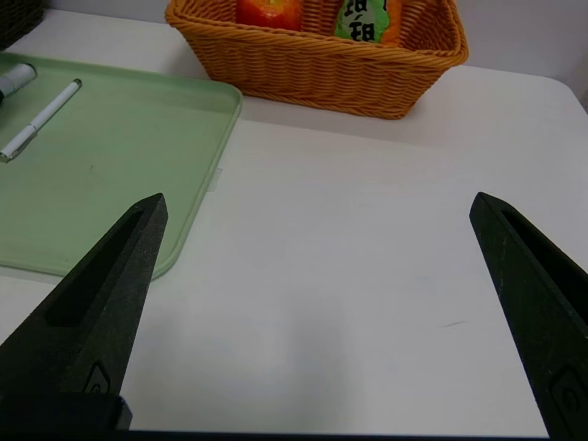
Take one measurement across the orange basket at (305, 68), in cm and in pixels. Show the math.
True span ~ 26.0 cm
Edge pixels: (199, 59), (465, 59)
Apparent span = 465 - 199 = 266 px
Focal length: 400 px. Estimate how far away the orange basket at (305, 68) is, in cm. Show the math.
Depth = focal length * true span / apparent span = 400 * 26.0 / 266 = 39.1 cm
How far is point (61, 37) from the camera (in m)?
0.521
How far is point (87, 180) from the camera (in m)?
0.332
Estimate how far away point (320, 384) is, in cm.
23.3
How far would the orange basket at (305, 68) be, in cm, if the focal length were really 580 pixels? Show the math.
Depth = focal length * true span / apparent span = 580 * 26.0 / 266 = 56.7 cm
